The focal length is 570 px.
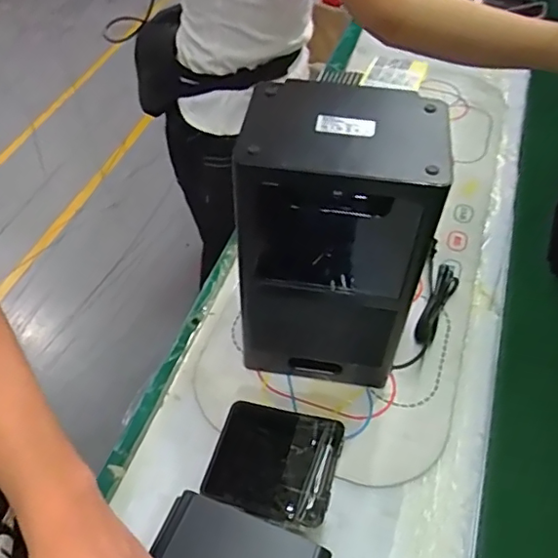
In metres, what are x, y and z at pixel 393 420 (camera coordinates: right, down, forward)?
(0.147, 0.182, 0.731)

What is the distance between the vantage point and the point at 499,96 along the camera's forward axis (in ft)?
3.760

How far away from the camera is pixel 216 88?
0.851 meters

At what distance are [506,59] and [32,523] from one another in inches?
24.68

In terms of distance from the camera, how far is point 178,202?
1.877 meters

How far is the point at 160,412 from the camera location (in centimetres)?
74.7

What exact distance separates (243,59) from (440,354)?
0.506 m

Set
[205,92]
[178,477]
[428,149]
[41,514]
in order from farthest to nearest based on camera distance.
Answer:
[205,92], [178,477], [428,149], [41,514]

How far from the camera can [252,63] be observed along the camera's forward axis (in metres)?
0.845

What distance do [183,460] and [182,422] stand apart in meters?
0.050

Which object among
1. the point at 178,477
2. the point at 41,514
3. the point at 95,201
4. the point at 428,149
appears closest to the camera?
the point at 41,514

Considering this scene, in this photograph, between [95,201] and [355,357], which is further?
[95,201]

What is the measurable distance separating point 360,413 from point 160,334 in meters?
1.364

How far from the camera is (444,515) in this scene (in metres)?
0.651

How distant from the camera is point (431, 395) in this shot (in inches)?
29.60

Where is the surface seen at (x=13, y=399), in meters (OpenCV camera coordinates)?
(-0.165, 0.075, 0.355)

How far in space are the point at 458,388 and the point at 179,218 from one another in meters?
1.324

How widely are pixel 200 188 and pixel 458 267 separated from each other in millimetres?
436

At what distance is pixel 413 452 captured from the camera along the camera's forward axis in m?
0.705

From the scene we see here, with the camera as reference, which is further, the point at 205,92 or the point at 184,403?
the point at 205,92

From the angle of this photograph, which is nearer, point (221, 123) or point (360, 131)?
point (360, 131)

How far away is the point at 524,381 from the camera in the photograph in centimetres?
101.8

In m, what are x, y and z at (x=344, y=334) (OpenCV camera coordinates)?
(0.077, 0.064, 0.668)
